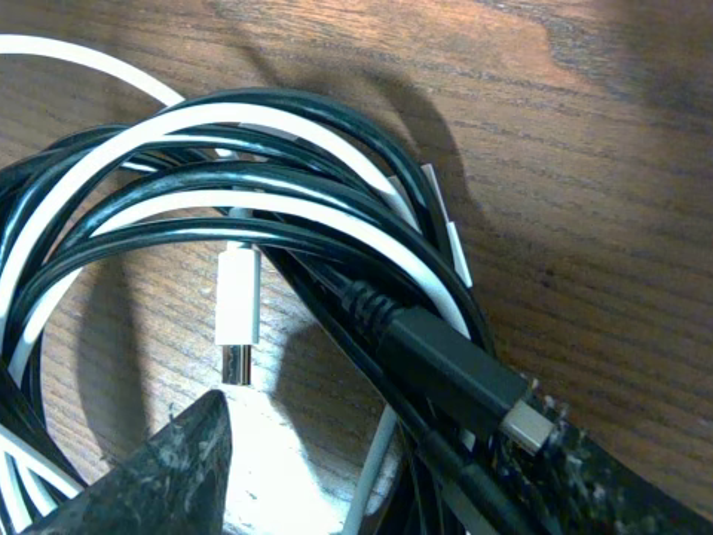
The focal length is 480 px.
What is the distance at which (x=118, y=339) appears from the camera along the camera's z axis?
0.122 m

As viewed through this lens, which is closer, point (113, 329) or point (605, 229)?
point (605, 229)

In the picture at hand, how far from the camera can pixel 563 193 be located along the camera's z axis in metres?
0.093

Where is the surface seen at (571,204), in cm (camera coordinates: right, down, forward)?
(4.1, -1.2, 9.3)

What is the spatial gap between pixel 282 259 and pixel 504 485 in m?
0.053

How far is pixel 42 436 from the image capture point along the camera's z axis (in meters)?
0.103

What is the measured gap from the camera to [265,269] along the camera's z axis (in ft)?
0.362

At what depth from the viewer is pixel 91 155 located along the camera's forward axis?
90 mm

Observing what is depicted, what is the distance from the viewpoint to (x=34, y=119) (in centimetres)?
12.9

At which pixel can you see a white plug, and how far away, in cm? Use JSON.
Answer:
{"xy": [236, 303], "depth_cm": 8.7}

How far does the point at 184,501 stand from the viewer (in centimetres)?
6.7

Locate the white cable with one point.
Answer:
(144,134)

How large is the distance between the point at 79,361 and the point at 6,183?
0.050m

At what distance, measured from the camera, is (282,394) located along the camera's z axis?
110 mm

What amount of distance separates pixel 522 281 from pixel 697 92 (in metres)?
0.046

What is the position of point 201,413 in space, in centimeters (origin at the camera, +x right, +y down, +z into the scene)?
(-2.7, 2.5, 8.2)

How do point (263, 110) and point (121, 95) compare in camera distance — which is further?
point (121, 95)

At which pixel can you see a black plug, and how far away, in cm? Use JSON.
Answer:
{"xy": [452, 364], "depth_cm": 7.2}

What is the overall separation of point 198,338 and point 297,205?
5.1 centimetres
